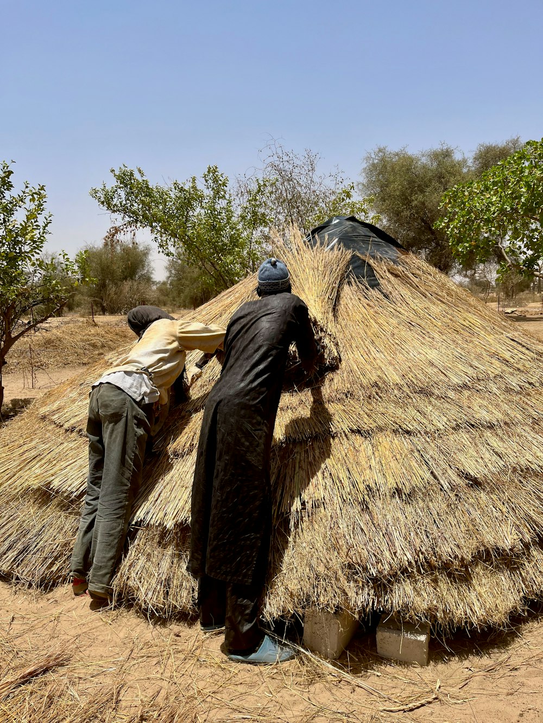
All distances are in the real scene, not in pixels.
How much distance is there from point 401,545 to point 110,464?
67.4 inches

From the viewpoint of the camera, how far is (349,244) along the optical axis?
4.60 m

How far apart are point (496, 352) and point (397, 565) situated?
2112 mm

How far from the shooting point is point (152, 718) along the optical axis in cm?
220

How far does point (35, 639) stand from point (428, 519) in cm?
228

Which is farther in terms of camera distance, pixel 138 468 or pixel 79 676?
pixel 138 468

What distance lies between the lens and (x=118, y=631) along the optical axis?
2824mm

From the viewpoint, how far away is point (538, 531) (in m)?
2.74

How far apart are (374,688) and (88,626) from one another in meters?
1.62

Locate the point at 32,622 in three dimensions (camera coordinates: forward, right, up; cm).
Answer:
(293, -141, -154)

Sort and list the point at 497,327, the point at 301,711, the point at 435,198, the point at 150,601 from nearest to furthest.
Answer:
the point at 301,711, the point at 150,601, the point at 497,327, the point at 435,198

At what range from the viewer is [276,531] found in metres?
2.73

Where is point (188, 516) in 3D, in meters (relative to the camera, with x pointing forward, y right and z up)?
(2.80, -0.47, -0.88)

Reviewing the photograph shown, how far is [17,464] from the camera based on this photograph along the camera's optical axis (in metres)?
3.74

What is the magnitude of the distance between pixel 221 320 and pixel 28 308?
4134 mm

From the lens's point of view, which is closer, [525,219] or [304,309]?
[304,309]

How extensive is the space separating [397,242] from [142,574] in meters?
3.76

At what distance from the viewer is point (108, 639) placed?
9.01ft

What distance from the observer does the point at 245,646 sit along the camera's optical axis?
252cm

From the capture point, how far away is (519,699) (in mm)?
2240

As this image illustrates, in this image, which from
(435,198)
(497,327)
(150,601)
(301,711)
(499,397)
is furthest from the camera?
(435,198)

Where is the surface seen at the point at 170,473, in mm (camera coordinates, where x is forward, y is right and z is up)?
(3113, -631, -705)

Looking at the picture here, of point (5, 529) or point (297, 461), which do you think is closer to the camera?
point (297, 461)
